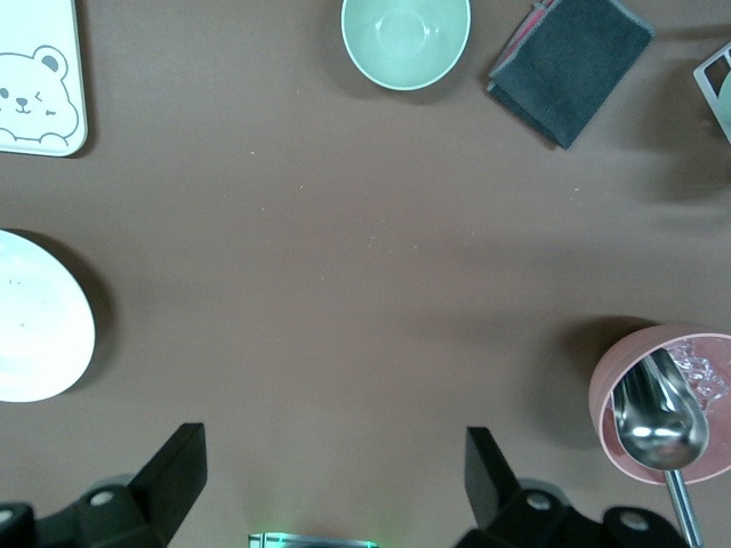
Distance from the fingertips to the pink bowl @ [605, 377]: 441 mm.
